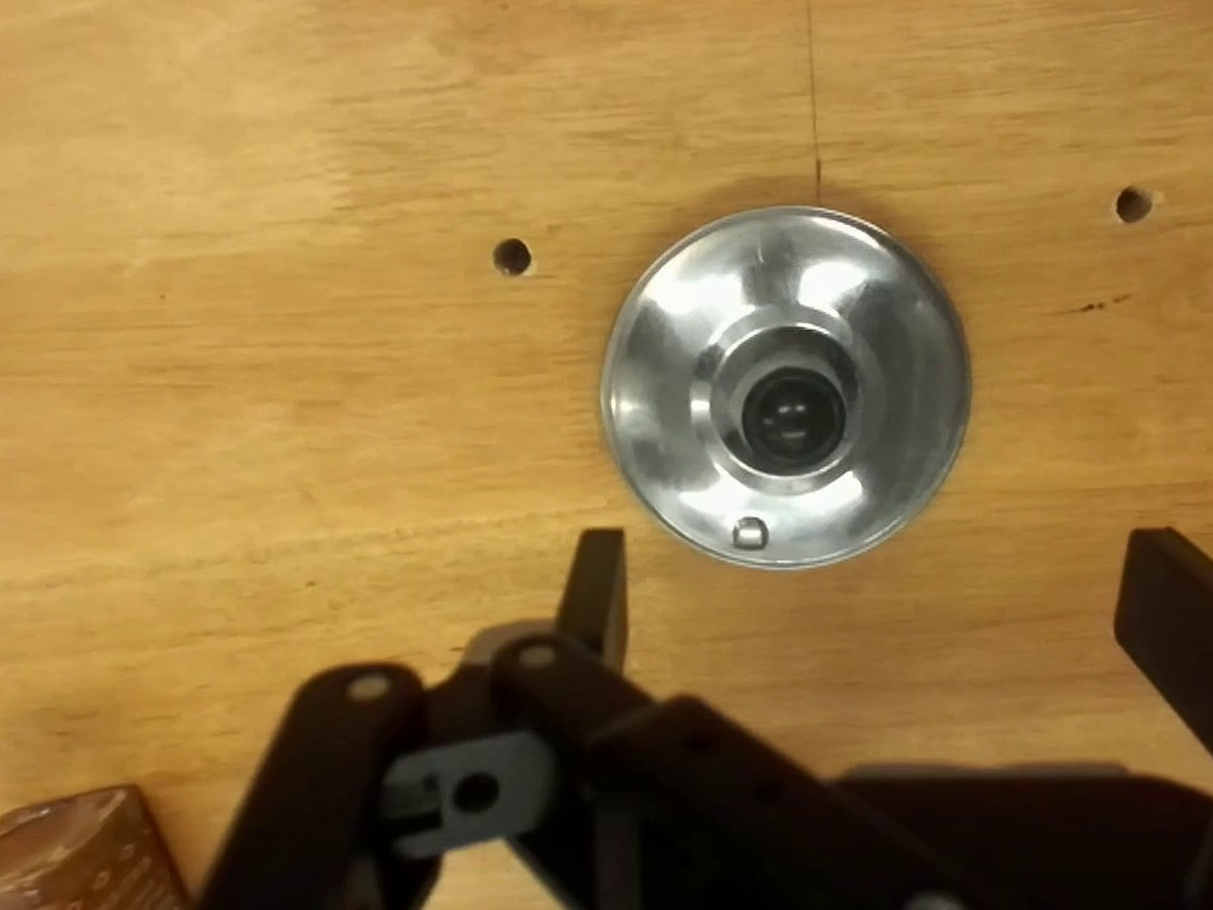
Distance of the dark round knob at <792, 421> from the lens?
8.8 inches
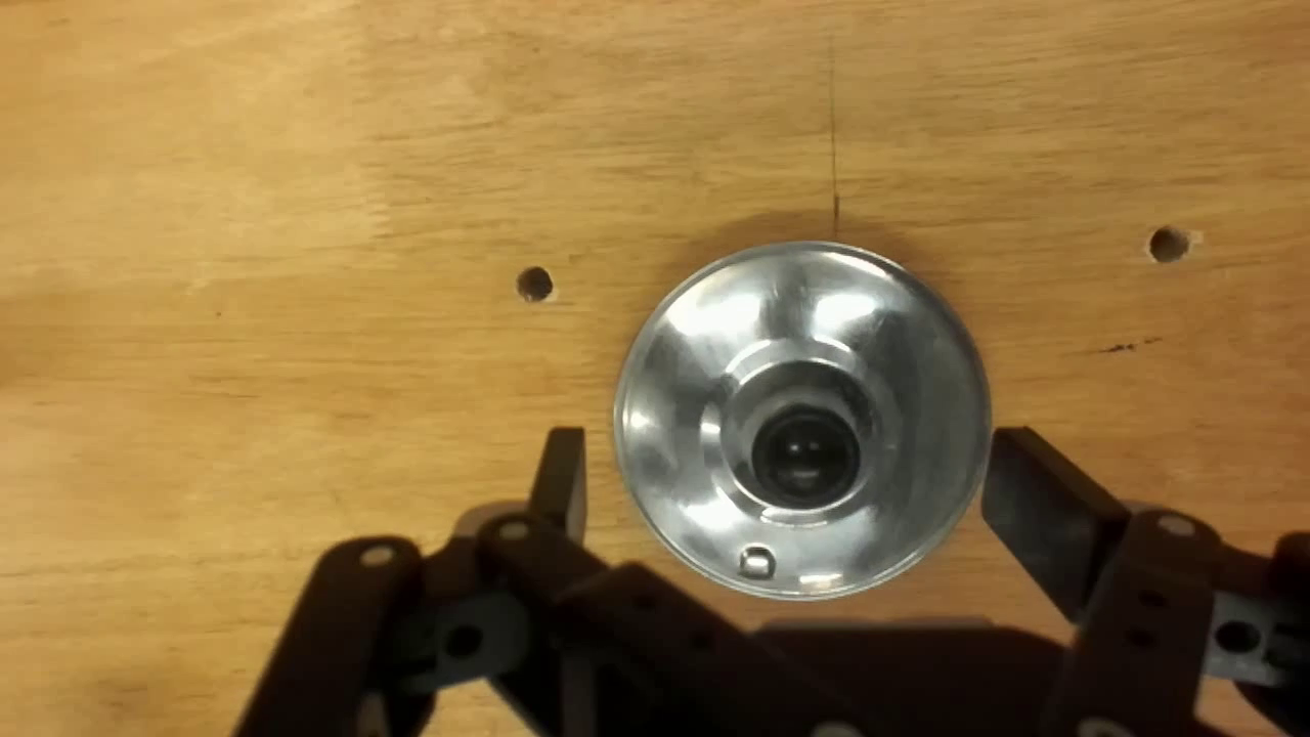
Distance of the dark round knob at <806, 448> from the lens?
7.0 inches
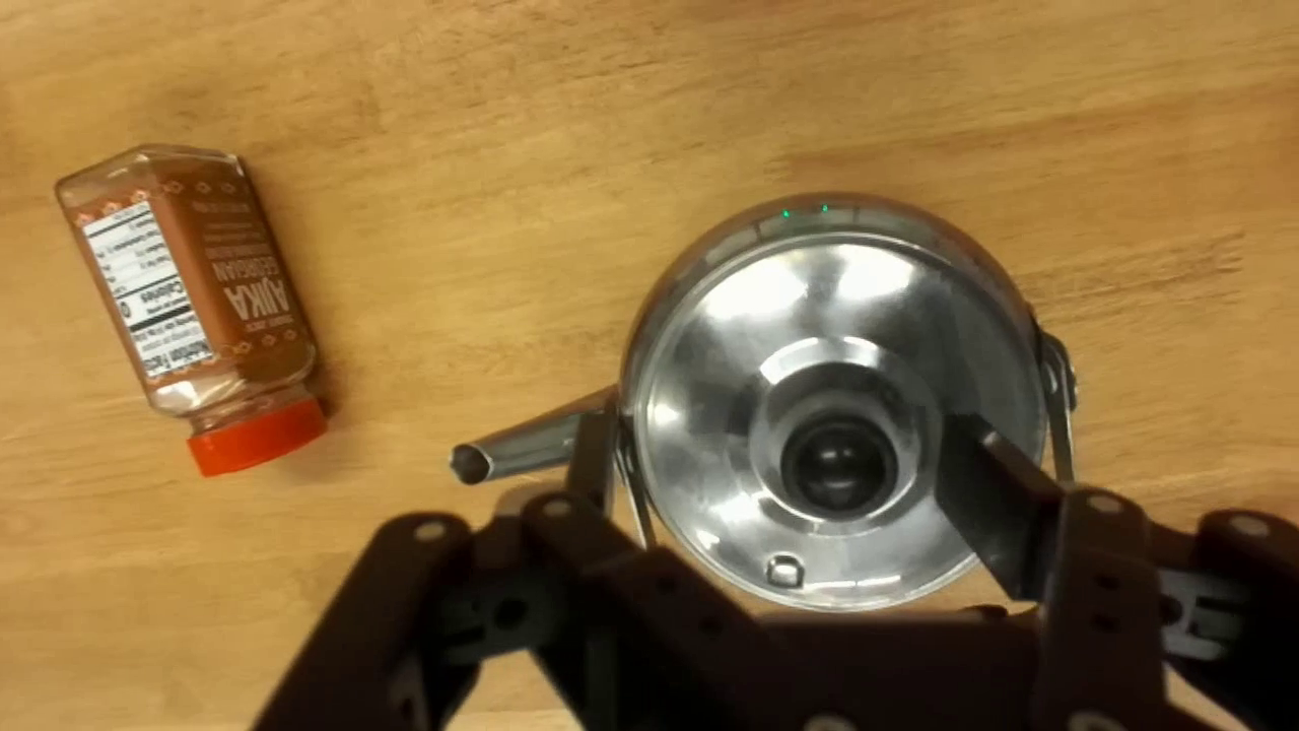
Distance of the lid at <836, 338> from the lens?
6.4 inches
